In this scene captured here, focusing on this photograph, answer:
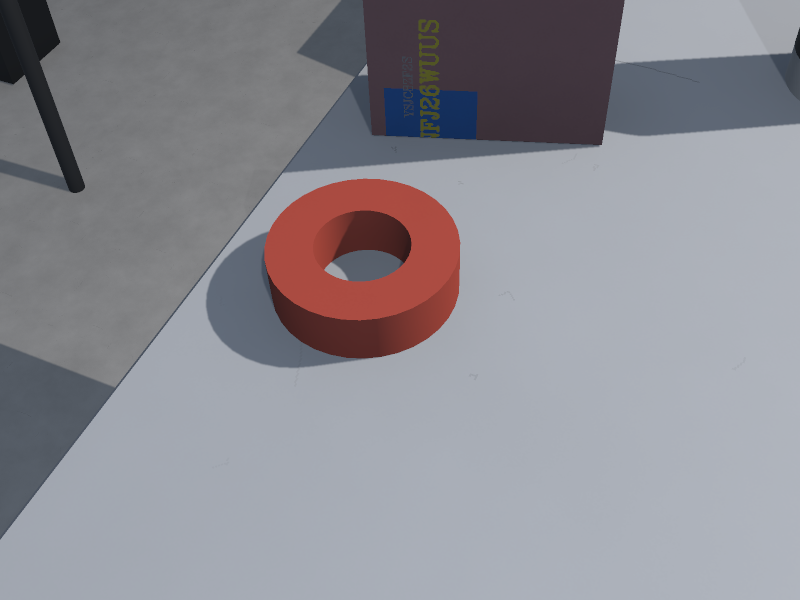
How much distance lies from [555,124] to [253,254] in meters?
0.123

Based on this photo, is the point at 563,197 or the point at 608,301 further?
the point at 563,197

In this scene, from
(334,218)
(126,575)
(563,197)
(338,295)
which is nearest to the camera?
(126,575)

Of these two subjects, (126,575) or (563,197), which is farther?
(563,197)

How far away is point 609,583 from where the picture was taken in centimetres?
26.2

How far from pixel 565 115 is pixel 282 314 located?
5.22 inches

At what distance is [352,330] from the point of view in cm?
30.4

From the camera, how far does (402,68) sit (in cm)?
36.0

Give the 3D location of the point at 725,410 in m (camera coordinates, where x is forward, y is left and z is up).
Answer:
(0.297, -0.098, -0.033)

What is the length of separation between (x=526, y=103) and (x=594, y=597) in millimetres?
184

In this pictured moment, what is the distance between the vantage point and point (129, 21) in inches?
80.49

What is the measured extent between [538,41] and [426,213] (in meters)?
0.075

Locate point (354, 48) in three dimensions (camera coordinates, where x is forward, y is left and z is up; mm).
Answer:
(1957, 90, 497)

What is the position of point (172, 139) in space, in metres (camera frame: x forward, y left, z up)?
(1.792, 0.412, 0.291)

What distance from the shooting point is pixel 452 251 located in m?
0.317

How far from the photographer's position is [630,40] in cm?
42.1

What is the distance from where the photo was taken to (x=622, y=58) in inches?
16.26

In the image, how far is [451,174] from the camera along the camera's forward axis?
1.212 ft

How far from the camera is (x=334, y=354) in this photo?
315 millimetres

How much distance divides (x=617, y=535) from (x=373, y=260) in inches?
4.95

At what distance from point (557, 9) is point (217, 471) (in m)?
0.188

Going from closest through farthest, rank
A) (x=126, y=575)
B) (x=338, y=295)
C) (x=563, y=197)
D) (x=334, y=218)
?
(x=126, y=575)
(x=338, y=295)
(x=334, y=218)
(x=563, y=197)

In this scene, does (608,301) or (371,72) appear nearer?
(608,301)
